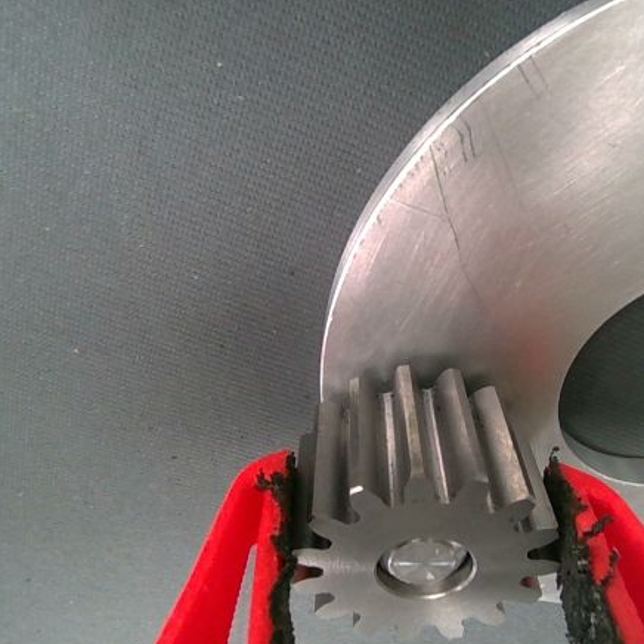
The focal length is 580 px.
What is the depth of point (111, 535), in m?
0.14
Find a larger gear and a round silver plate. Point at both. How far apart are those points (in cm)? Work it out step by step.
Larger gear: at (427, 505), depth: about 8.0 cm
Round silver plate: at (597, 169), depth: about 8.3 cm
Gap across the image: about 5.4 cm
Depth gap = 8.3 - 8.0 = 0.3 cm
Total distance = sqrt(gap across the image^2 + depth gap^2) = sqrt(5.4^2 + 0.3^2) = 5.4 cm
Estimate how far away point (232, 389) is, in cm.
11.4
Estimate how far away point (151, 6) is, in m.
0.08
